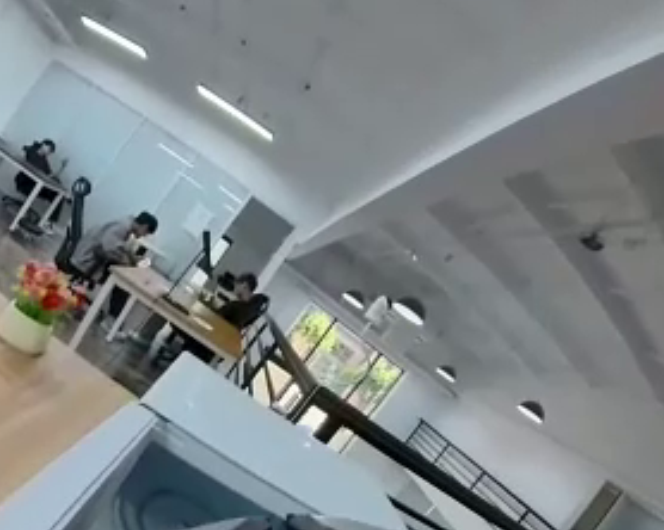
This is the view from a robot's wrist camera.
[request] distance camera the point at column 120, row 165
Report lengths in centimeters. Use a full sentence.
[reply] The point at column 120, row 165 appears at a camera distance of 477.8cm.
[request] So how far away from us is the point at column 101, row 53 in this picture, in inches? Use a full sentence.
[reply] In camera coordinates, the point at column 101, row 53 has a depth of 182.3in.
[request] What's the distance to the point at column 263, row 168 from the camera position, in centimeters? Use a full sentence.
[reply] From where the picture was taken, the point at column 263, row 168 is about 544.5cm away.
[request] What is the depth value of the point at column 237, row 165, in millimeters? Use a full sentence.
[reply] In camera coordinates, the point at column 237, row 165 has a depth of 5329mm.
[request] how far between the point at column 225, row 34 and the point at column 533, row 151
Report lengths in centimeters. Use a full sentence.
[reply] Measured in 3D, the distance from the point at column 225, row 34 to the point at column 533, row 151 is 407.9cm.
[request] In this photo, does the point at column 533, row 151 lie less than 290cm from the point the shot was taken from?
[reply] Yes.
